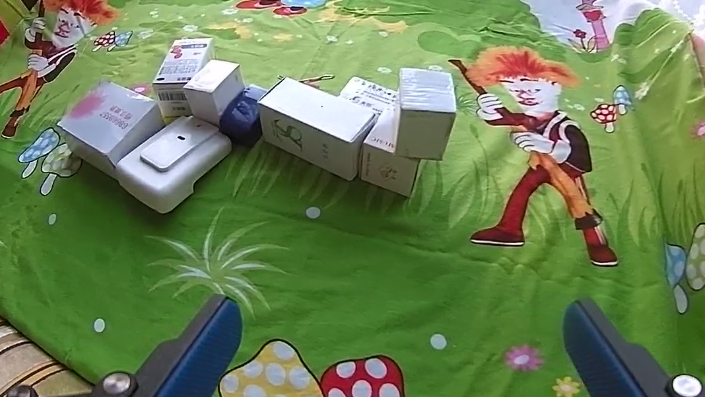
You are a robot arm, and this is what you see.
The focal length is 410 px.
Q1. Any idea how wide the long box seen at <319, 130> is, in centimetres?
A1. It's about 5.3 cm across.

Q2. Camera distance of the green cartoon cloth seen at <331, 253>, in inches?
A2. Roughly 10.3 in.

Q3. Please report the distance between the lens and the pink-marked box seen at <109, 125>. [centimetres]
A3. It's 26.2 cm away.

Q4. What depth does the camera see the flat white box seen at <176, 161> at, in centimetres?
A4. Roughly 26.4 cm.

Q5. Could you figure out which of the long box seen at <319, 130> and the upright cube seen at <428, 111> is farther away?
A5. The long box is further away.

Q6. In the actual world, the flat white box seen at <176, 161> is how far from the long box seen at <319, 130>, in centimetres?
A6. Close to 11.0 cm.

